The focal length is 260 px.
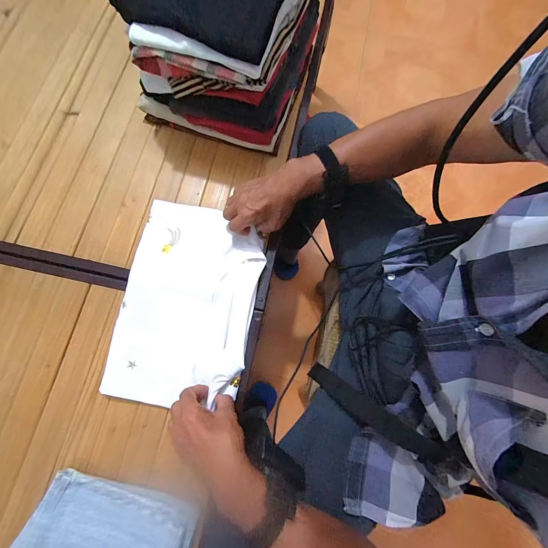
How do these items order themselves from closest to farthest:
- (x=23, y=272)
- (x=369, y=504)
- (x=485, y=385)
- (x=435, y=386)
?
(x=485, y=385), (x=435, y=386), (x=369, y=504), (x=23, y=272)

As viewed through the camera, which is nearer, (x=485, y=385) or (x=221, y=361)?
(x=485, y=385)

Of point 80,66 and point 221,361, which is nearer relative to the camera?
point 221,361

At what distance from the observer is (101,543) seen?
37.5cm

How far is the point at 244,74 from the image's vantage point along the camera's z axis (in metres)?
0.384

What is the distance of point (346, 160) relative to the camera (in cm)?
37.1

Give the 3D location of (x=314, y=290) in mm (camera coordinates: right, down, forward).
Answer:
(133, 54, 858)

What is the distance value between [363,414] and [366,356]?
8.1 cm

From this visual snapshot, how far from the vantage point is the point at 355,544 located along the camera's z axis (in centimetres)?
26.8

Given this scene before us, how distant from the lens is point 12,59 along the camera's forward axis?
57.6cm

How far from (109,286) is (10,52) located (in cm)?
59.7

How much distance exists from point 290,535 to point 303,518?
2.8 centimetres

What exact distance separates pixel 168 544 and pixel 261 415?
0.325m

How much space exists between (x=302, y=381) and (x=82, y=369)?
57.7cm

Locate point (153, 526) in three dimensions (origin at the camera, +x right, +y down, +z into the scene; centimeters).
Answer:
(-17.8, 37.2, 38.3)

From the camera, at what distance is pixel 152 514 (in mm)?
386

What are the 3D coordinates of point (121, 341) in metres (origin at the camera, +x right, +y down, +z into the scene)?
(-0.254, 0.113, 0.431)

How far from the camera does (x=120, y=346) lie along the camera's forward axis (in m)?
0.429

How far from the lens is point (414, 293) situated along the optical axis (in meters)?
0.321

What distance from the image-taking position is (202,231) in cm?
48.3

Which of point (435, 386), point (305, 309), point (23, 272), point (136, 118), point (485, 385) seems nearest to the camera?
point (485, 385)

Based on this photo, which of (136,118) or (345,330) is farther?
(136,118)

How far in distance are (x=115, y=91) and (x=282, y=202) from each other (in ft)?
1.550
